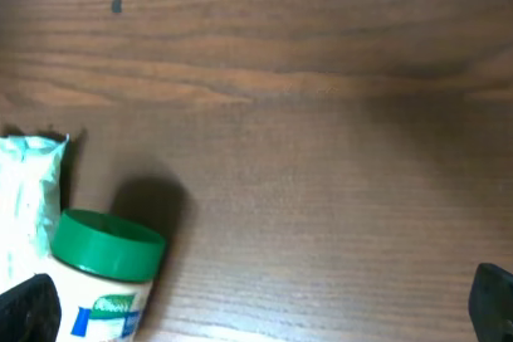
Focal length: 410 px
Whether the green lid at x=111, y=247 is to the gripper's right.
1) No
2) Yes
1
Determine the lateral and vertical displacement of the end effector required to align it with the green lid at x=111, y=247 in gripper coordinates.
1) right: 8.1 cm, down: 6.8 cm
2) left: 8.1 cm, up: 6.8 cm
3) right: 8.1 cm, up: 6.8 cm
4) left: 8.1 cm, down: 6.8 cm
4
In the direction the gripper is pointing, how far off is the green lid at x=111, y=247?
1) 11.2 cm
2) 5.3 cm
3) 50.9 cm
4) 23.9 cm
1
